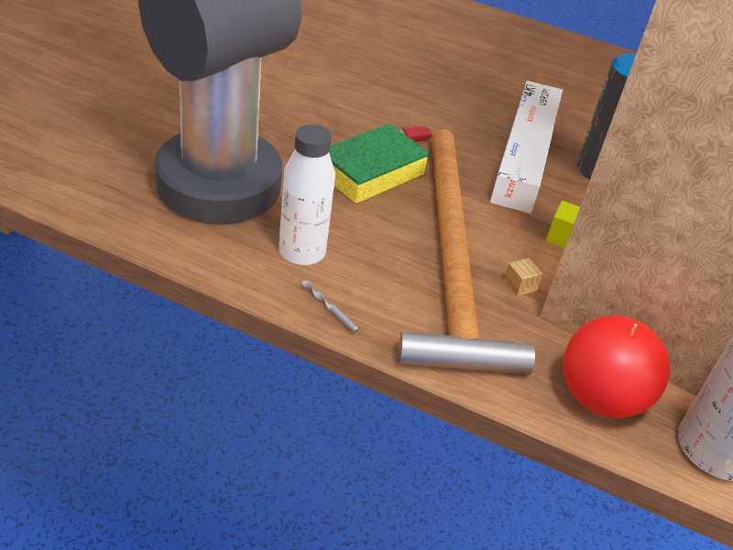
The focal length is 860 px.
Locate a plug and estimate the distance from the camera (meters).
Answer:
(417, 133), 0.956 meters

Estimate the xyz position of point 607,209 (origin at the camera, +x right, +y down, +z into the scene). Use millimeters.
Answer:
(190, -52, 676)

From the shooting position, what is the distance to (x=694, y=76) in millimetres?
585

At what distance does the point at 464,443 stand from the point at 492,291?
3.350 feet

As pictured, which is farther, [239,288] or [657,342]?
[239,288]

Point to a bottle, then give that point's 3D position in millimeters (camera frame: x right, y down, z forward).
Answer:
(307,197), at (-51, -66, 735)

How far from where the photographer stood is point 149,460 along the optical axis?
1634mm

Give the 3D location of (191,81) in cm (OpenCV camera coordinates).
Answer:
(-14.6, -16.2, 71.5)

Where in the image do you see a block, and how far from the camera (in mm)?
(522,277), 778 mm

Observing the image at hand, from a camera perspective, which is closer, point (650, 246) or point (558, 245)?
point (650, 246)

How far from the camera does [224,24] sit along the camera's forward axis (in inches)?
26.86

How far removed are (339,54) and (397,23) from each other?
0.13 m

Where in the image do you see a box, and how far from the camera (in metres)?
(527, 148), 0.913 metres

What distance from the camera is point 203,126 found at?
0.77 meters

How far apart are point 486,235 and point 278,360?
1.07 meters

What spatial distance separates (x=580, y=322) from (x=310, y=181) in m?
0.27

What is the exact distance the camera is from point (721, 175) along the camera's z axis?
612mm

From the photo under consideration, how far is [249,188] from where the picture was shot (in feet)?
2.64

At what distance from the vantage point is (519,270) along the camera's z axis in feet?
2.57

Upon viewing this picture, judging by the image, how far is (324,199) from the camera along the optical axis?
2.440 ft

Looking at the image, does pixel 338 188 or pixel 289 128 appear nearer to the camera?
pixel 338 188
